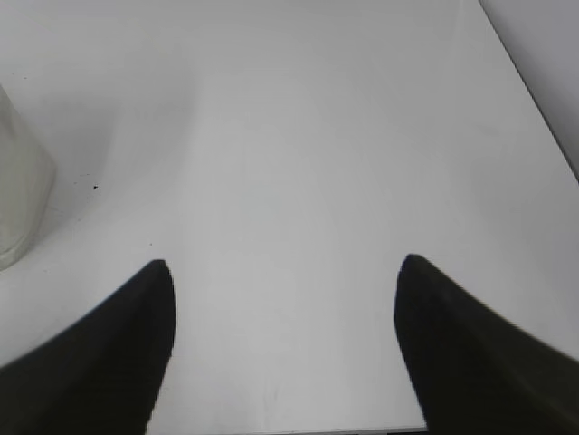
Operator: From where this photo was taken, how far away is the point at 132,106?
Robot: 0.465 meters
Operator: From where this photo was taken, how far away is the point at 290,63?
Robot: 0.509 meters
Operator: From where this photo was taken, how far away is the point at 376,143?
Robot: 0.434 meters
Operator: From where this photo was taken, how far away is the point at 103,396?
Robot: 0.078 meters
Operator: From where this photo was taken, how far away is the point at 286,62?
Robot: 0.510 meters
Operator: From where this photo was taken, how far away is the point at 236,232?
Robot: 0.372 meters
